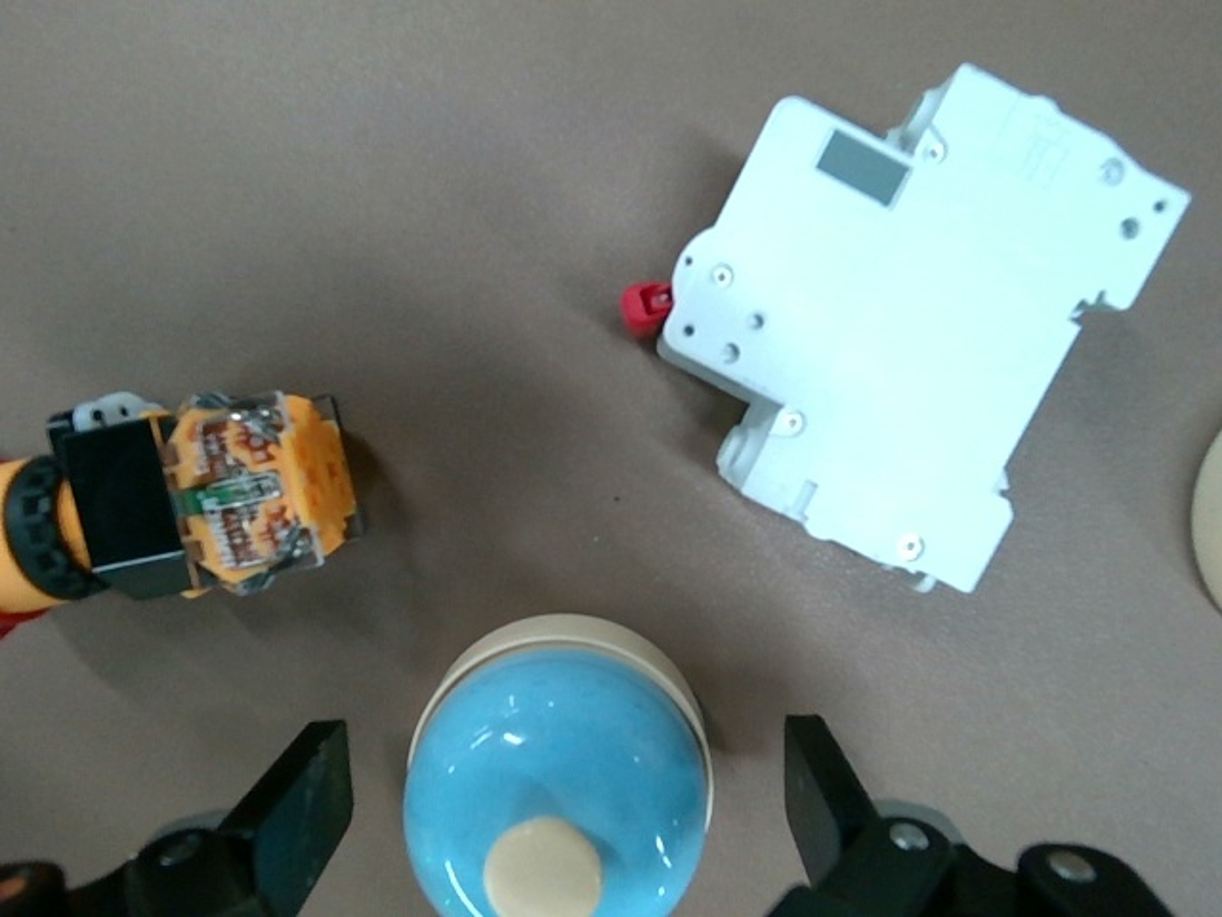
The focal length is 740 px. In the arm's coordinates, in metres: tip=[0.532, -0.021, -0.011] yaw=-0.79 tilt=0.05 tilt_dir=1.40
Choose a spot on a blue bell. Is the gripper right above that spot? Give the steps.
Blue bell: pixel (556, 780)
Where the gripper would land: (566, 730)
Gap right in the picture: about 0.001 m
Gap up in the picture: about 0.007 m (measured in the arm's xy plane; from this camera angle, the point appears below the landing spot)
Picture right, in the arm's axes = (cos(yaw), sin(yaw)) = (cos(-0.79), sin(-0.79)) = (0.704, -0.710)
Picture up, in the arm's axes = (-sin(yaw), cos(yaw)) = (0.710, 0.704)
Move = gap right * picture right + gap up * picture up = 0.001 * (0.704, -0.710) + 0.007 * (0.710, 0.704) = (0.006, 0.004) m
Target = tip + move = (0.532, -0.021) + (0.006, 0.004) = (0.538, -0.017) m
Length of the move = sqrt(0.006^2 + 0.004^2) = 0.007 m
Lined up (within 0.02 m)? 0.007 < 0.02, so yes
